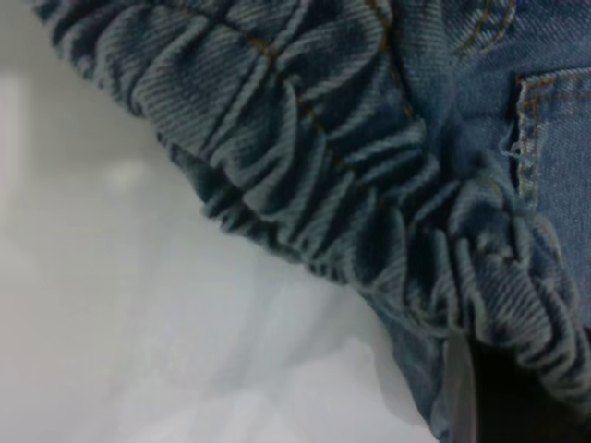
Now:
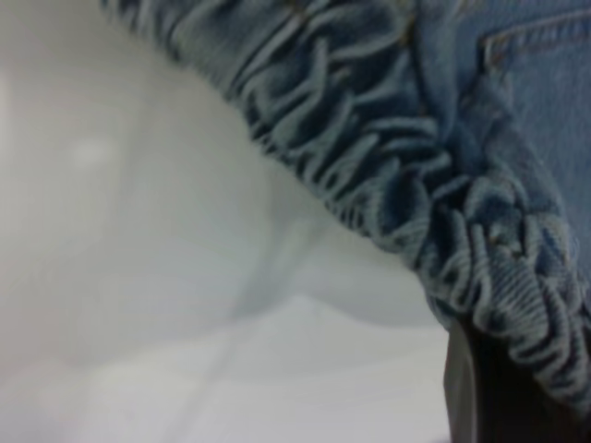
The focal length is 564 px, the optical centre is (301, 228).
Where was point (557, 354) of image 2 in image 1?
on the gripper
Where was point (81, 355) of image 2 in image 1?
out of view
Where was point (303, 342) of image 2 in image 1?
out of view
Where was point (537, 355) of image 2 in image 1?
on the gripper
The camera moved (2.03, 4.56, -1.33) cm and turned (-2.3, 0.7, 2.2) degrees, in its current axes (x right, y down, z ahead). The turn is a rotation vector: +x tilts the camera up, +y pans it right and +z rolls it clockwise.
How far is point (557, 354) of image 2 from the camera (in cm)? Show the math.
Same point in image 1: it moves with the camera, so can't triangulate
Depth ≈ 10.5 cm
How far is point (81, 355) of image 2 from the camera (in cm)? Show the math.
Same point in image 1: out of view, so can't triangulate
Depth ≈ 22.3 cm
